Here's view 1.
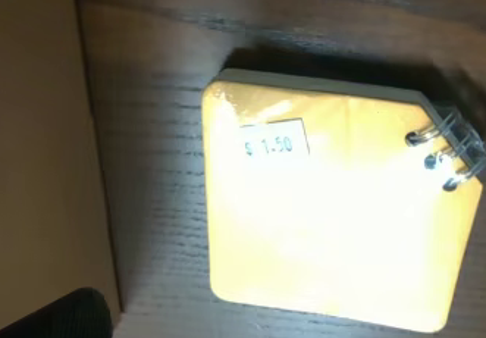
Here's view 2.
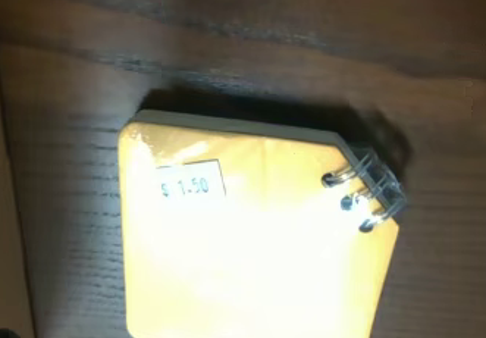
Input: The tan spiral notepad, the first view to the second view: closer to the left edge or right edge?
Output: left edge
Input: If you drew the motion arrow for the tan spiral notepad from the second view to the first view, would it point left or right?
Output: right
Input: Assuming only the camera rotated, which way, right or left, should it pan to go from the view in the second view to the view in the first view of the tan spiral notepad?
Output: left
